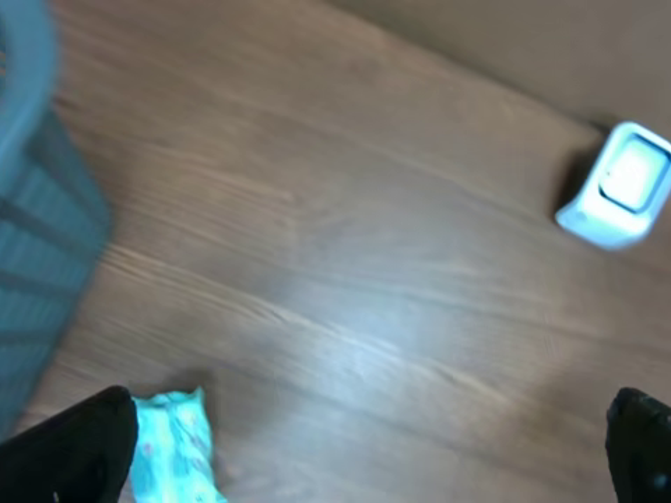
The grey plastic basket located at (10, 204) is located 0.25 metres from the end effector's fingertips.
